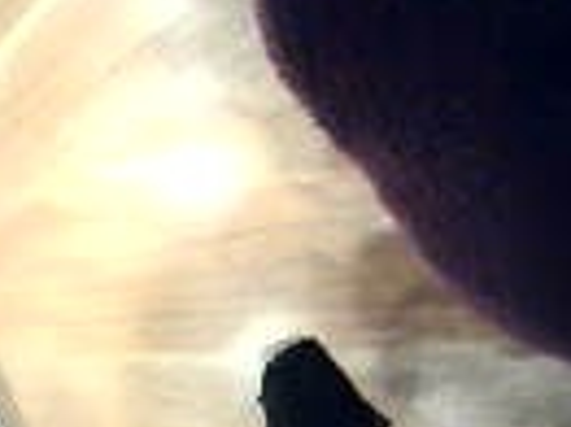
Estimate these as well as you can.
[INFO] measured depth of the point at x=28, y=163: 11.8 centimetres
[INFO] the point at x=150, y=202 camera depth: 10.2 centimetres
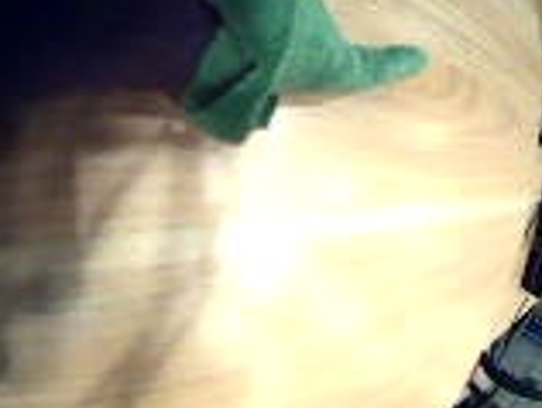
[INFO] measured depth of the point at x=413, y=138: 10.3 centimetres
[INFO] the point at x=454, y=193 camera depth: 12.0 centimetres
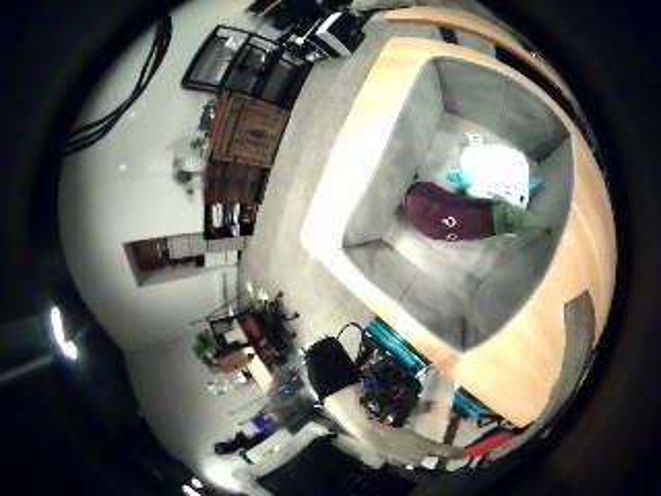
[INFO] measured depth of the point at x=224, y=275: 291.6 centimetres
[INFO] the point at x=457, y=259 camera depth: 22.6 centimetres
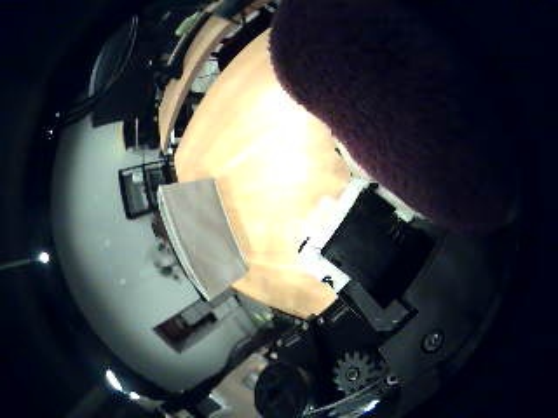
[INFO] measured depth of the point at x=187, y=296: 187.9 centimetres
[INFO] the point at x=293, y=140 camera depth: 19.4 centimetres
